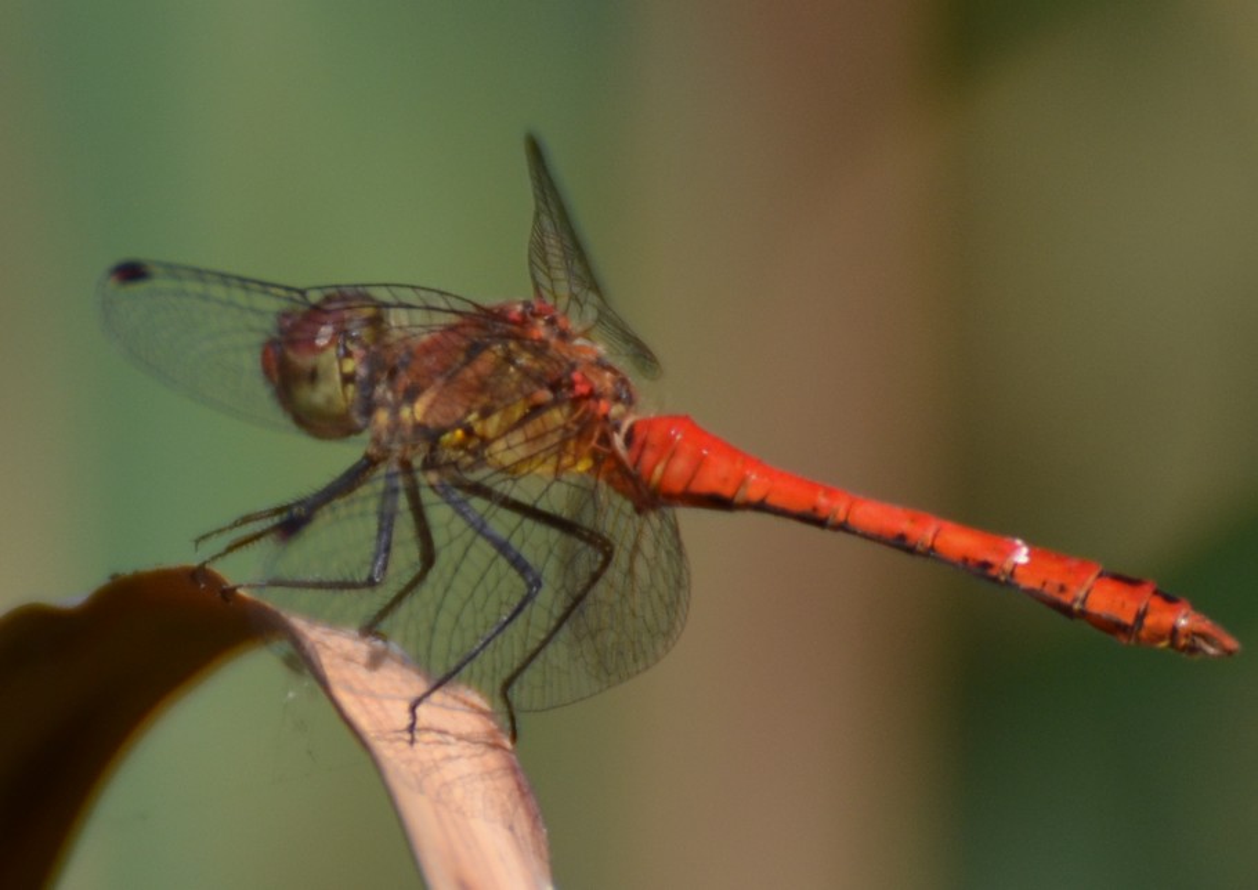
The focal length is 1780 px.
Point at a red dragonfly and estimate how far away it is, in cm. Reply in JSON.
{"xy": [516, 470], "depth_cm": 6.5}
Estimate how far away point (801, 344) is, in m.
0.089
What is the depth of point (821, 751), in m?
0.085
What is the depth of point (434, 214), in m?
0.077
